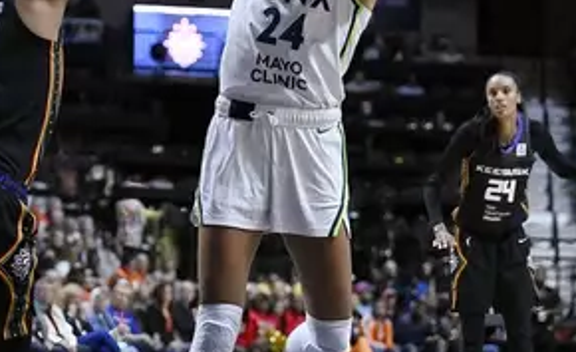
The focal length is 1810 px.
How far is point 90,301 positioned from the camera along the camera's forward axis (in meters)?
19.1

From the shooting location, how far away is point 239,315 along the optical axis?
616 centimetres

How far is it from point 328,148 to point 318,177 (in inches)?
5.0

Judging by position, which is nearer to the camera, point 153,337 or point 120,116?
point 153,337

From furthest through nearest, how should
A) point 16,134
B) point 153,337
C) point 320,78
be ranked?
point 153,337 → point 320,78 → point 16,134

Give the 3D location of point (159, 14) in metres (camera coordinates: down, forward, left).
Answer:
(-2.58, 28.88, 2.05)

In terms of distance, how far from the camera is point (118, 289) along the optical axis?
19.4 meters

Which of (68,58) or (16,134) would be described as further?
(68,58)

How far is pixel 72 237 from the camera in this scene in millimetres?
21457

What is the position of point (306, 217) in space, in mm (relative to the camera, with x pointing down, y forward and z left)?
(143, 6219, -65)

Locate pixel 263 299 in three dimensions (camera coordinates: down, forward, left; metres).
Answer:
(1.44, 21.13, 0.29)

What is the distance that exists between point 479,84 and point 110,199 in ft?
24.0

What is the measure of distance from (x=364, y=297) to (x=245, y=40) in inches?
643

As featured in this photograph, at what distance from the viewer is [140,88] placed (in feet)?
93.6

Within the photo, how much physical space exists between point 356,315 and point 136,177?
6093 millimetres

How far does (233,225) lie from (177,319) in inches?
549

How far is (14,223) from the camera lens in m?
5.07

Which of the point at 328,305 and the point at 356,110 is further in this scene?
the point at 356,110

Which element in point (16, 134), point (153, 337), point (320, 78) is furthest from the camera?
point (153, 337)

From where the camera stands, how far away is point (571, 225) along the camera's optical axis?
28.2m

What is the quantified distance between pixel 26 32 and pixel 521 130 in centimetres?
512

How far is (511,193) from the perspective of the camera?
975cm

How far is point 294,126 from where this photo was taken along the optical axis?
246 inches
